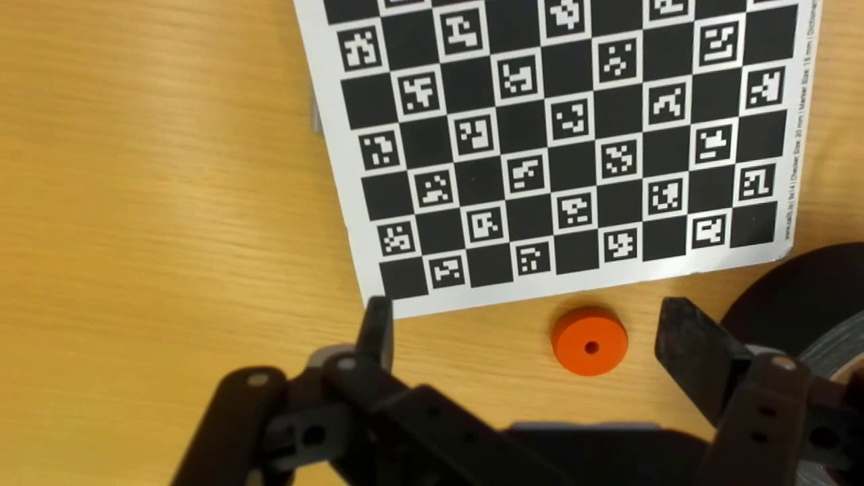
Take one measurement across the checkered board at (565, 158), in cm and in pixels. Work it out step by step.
Real size ≈ 19.9 cm
Edge pixels: (331, 158), (800, 158)
Size in the image = 800 − 331 = 469 px
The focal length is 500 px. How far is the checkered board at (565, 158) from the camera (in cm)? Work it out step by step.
Depth = focal length × real size ÷ size in the image = 500 × 19.9 ÷ 469 = 21.2 cm
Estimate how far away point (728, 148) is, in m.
0.209
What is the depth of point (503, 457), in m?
0.078
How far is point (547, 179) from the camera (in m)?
0.211
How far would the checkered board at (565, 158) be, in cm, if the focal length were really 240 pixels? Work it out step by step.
Depth = focal length × real size ÷ size in the image = 240 × 19.9 ÷ 469 = 10.2 cm
